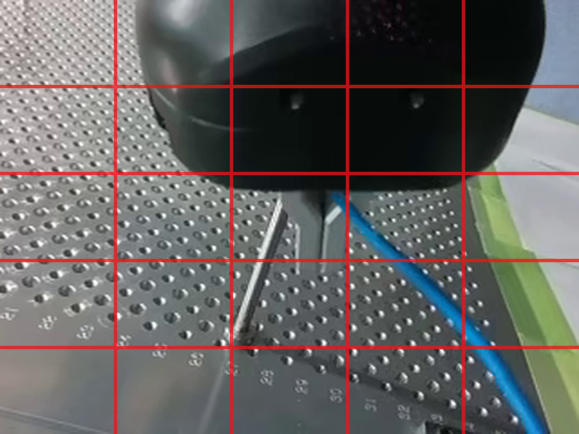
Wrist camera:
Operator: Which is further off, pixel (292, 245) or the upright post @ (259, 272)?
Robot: pixel (292, 245)
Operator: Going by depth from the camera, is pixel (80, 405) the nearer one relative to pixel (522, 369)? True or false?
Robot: true
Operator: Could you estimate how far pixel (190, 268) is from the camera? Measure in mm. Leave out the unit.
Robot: 351
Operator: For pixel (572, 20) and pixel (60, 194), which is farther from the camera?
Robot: pixel (572, 20)
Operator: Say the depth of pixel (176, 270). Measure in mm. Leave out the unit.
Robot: 344
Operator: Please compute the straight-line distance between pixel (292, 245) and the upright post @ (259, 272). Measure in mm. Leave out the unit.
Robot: 117
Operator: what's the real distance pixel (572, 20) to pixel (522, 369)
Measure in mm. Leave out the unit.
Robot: 898
